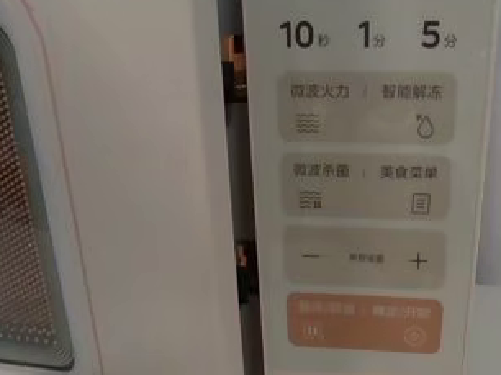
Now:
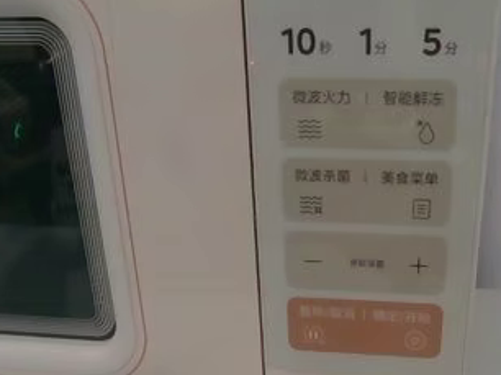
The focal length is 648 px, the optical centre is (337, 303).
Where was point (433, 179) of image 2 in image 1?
[432, 173]
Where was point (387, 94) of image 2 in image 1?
[386, 87]
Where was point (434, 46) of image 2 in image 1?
[433, 39]
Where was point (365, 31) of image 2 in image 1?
[364, 24]
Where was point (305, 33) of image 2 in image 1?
[303, 26]
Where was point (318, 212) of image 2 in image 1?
[317, 206]
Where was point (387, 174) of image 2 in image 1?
[386, 169]
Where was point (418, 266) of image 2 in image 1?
[418, 261]
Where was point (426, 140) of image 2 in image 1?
[425, 134]
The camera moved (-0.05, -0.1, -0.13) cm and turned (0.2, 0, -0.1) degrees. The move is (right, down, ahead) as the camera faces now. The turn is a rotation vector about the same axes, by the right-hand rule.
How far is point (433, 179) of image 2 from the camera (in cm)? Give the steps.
Same point in image 1: (432, 173)
Lens distortion: small
Corrected for the turn = (432, 173) rotated by (-0.2, 0, 0.1) degrees = (432, 176)
Disparity in y = 176 - 179 = -3 px, too small to triangulate
Depth by eye ≈ 21.7 cm
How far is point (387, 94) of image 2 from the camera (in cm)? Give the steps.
Same point in image 1: (386, 87)
Lens distortion: small
Corrected for the turn = (386, 87) rotated by (-0.2, 0, 0.1) degrees = (386, 90)
Disparity in y = 90 - 94 = -4 px, too small to triangulate
Depth by eye ≈ 20.8 cm
